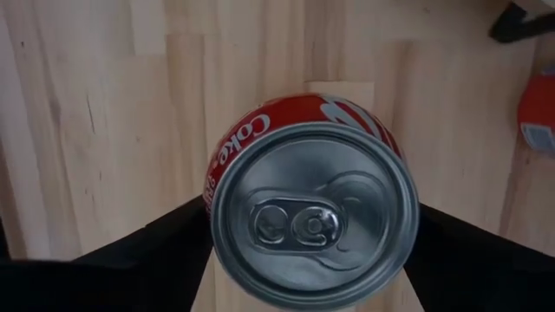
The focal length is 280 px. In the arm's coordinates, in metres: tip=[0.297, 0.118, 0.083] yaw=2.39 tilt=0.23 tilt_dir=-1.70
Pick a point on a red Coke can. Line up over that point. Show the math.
Red Coke can: pixel (313, 204)
Spot straight below the gripper: (305, 207)
Gap right in the picture ≈ 0.004 m
Gap up in the picture ≈ 0.012 m
Picture right, in the arm's axes = (cos(yaw), sin(yaw)) = (cos(2.39), sin(2.39)) = (-0.731, 0.683)
Picture up, in the arm's axes = (-sin(yaw), cos(yaw)) = (-0.683, -0.731)
Move = gap right * picture right + gap up * picture up = 0.004 * (-0.731, 0.683) + 0.012 * (-0.683, -0.731) = (-0.011, -0.006) m
Target = tip + move = (0.297, 0.118) + (-0.011, -0.006) = (0.286, 0.112) m
Distance to move = sqrt((-0.011)^2 + (-0.006)^2) = 0.013 m
Lined up to begin with (within 0.02 m)? 0.013 < 0.02, so yes
